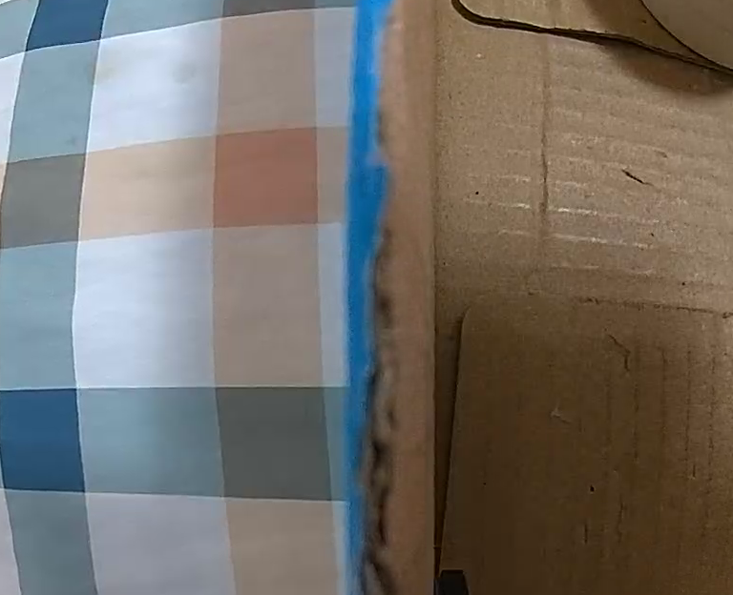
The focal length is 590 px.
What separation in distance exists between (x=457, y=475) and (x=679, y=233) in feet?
0.299

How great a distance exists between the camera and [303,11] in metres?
0.168

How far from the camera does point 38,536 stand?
14.6cm

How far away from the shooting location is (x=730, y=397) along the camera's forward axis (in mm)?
136

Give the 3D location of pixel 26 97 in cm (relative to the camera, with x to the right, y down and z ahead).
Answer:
(-11.4, -7.5, 16.8)

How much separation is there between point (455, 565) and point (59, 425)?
11.7cm

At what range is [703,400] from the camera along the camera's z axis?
0.448 ft

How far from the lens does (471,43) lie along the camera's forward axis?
6.17 inches

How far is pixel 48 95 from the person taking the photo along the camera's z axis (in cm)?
16.8

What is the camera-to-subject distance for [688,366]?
139mm

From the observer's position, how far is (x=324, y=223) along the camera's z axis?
156mm

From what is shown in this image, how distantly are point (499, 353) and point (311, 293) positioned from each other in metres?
0.050

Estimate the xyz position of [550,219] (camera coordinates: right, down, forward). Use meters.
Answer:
(0.047, -0.022, 0.149)

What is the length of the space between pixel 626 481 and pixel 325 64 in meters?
0.142

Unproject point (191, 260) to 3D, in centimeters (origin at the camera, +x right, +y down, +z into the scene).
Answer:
(-4.8, -1.1, 15.6)

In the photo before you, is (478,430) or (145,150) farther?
(145,150)

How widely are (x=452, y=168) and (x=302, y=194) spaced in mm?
40

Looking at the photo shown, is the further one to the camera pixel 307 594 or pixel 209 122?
pixel 209 122

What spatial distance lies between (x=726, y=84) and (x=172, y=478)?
0.205 metres

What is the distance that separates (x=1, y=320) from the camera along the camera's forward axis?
15.6 cm
